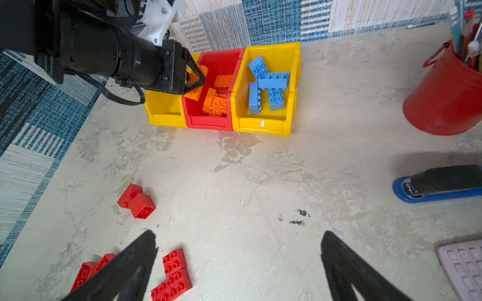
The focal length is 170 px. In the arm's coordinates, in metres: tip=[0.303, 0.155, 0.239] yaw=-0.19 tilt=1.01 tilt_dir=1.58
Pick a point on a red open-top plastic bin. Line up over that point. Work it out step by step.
Red open-top plastic bin: pixel (221, 62)
Where the gripper would land: (277, 248)
Offset right in the picture ≈ -0.086 m
Offset up in the picture ≈ 0.387 m
Picture right, in the arm's axes = (cos(yaw), sin(yaw)) = (cos(-0.19), sin(-0.19)) = (0.982, -0.189)
Picture up, in the arm's axes = (-sin(yaw), cos(yaw)) = (0.189, 0.982)
Move = offset right × picture right + offset up × picture up = -0.086 × (0.982, -0.189) + 0.387 × (0.189, 0.982) = (-0.011, 0.396) m
Goal = tip + move = (0.303, 0.155) + (-0.011, 0.396) = (0.292, 0.551) m
Distance to move = √((-0.011)² + 0.396²) = 0.396 m
Lined up before moving (within 0.02 m)? 0.396 ≥ 0.02, so no
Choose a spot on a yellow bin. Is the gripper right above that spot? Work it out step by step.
Yellow bin: pixel (282, 55)
Where the gripper would land: (277, 248)
Offset right in the picture ≈ 0.058 m
Offset up in the picture ≈ 0.343 m
Picture right, in the arm's axes = (cos(yaw), sin(yaw)) = (cos(-0.19), sin(-0.19)) = (0.982, -0.189)
Picture up, in the arm's axes = (-sin(yaw), cos(yaw)) = (0.189, 0.982)
Move = offset right × picture right + offset up × picture up = 0.058 × (0.982, -0.189) + 0.343 × (0.189, 0.982) = (0.122, 0.326) m
Goal = tip + move = (0.303, 0.155) + (0.122, 0.326) = (0.425, 0.481) m
Distance to move = √(0.122² + 0.326²) = 0.348 m
Lined up (within 0.02 m)? 0.348 ≥ 0.02, so no
